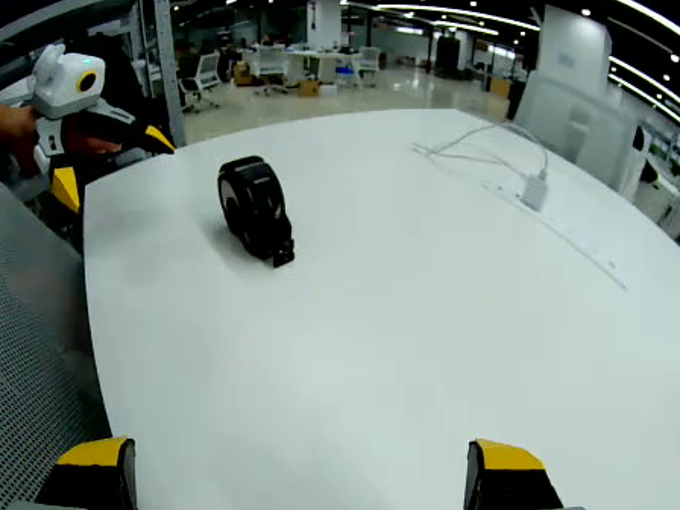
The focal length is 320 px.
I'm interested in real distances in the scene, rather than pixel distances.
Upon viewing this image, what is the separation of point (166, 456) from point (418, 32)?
20.644ft

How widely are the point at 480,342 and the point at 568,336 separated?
0.342 feet

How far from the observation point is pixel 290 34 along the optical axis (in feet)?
15.618

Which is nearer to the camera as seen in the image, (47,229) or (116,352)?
(116,352)

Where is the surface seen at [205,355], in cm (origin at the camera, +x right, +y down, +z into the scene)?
(-9.5, 7.2, 20.7)

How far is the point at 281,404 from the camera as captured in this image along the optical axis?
0.185 meters

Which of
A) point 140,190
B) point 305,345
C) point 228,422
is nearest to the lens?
point 228,422

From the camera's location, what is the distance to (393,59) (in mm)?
5000

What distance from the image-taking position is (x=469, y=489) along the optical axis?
81 millimetres

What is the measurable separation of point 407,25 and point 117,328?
20.437ft

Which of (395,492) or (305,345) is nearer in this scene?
(395,492)

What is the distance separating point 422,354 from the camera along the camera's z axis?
0.223m

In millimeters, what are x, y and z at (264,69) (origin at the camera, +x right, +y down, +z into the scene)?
(-926, -2536, 3741)

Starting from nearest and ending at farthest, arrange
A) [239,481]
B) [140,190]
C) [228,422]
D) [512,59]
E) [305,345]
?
[239,481], [228,422], [305,345], [140,190], [512,59]

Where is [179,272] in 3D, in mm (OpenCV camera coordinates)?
(-147, 14, 271)

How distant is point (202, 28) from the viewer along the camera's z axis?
419.0cm

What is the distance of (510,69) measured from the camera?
163.69 inches

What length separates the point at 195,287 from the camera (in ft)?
0.844

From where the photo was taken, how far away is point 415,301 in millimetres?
262

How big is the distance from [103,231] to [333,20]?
567.2cm

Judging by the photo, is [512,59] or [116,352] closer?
[116,352]

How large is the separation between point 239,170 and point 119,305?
0.548 feet

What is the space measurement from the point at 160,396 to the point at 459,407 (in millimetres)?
204
